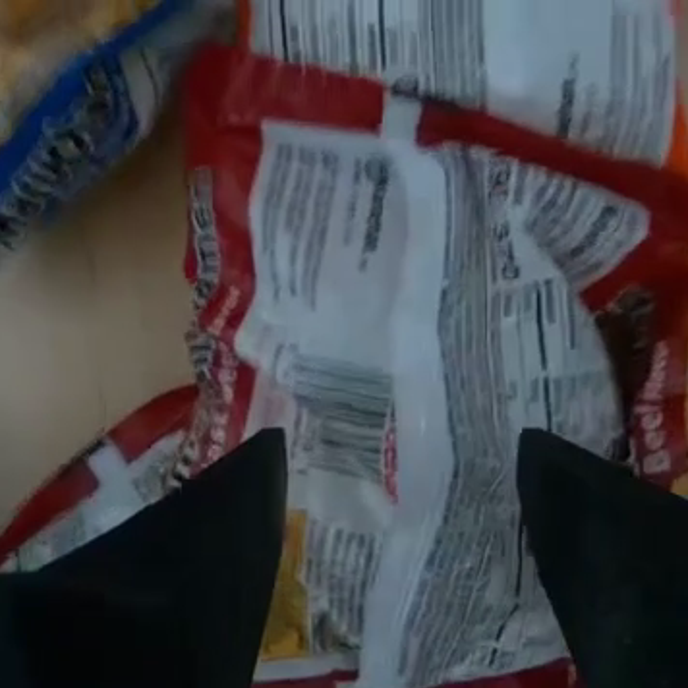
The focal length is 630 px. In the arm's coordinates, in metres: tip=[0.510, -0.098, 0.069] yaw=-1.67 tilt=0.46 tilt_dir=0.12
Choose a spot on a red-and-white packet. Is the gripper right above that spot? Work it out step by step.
Red-and-white packet: at (410, 331)
Going straight down, the gripper lands at: (416, 456)
Offset right in the image ≈ -0.001 m
Offset up in the image ≈ 0.025 m
Image right, in the arm's axes = (cos(yaw), sin(yaw)) = (cos(-1.67), sin(-1.67)) = (-0.099, -0.995)
Image up, in the arm's axes = (-sin(yaw), cos(yaw)) = (0.995, -0.099)
Move = offset right * image right + offset up * image up = -0.001 * (-0.099, -0.995) + 0.025 * (0.995, -0.099) = (0.025, -0.001) m
Goal = tip + move = (0.510, -0.098) + (0.025, -0.001) = (0.535, -0.099) m
Length of the move = sqrt(0.025^2 + (-0.001)^2) = 0.025 m
Lined up (within 0.02 m)? 0.025 >= 0.02, so no
